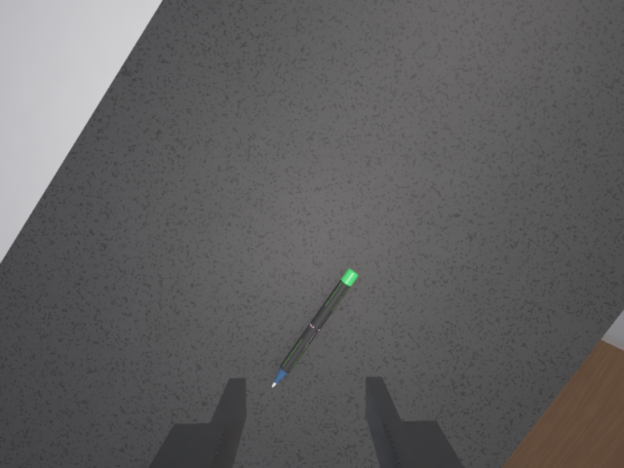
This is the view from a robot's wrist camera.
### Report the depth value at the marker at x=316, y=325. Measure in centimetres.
Roughly 36.8cm.

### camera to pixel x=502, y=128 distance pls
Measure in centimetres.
I'd say 36.3cm.

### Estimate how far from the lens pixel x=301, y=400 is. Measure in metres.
About 0.387m.

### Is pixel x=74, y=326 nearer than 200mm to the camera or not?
No.

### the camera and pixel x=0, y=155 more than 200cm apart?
No.

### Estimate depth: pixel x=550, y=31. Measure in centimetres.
It's about 35.5cm away.

